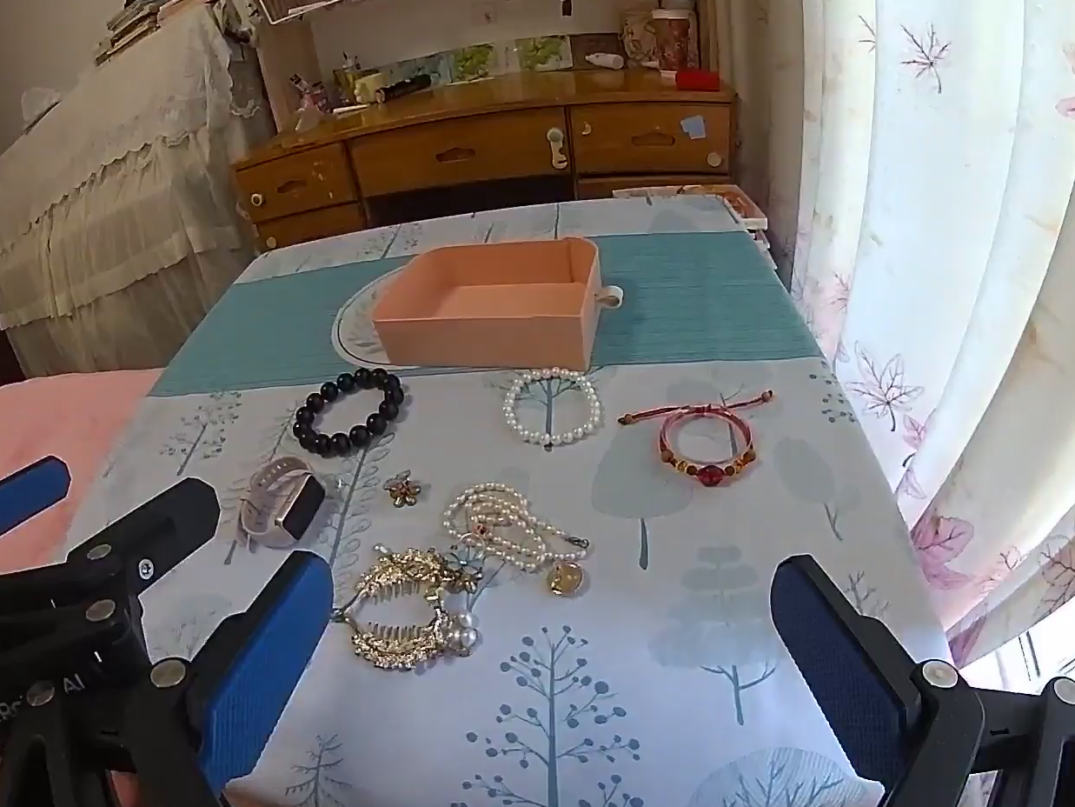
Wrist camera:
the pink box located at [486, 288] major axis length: 8.0 inches
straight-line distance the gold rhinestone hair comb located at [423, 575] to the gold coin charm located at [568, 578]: 3.2 inches
